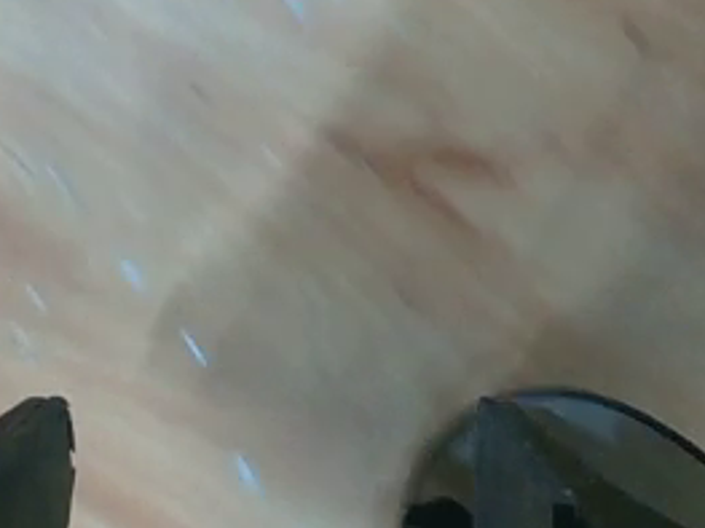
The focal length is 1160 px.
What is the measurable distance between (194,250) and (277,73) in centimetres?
2.8

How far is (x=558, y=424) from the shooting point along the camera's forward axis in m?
0.160

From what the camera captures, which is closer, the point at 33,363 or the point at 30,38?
the point at 30,38

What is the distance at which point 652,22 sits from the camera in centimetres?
13.5

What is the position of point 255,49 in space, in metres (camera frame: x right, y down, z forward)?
(-0.012, -0.027, 0.146)

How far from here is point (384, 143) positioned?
0.148 meters

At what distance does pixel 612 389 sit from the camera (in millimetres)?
156

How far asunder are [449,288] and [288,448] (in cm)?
3.6

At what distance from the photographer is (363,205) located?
152mm

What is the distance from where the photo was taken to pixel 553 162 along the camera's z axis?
0.475 feet

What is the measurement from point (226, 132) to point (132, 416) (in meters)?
0.049

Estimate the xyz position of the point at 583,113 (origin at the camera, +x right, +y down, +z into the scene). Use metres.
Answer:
(0.028, -0.018, 0.142)

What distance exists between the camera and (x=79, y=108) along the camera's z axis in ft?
0.502

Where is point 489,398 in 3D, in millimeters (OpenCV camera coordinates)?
(19, 19, 160)

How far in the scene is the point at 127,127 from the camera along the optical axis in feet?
0.503

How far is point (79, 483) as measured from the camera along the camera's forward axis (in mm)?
180

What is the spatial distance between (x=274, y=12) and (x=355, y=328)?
0.045 meters

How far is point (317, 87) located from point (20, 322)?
5.9 cm
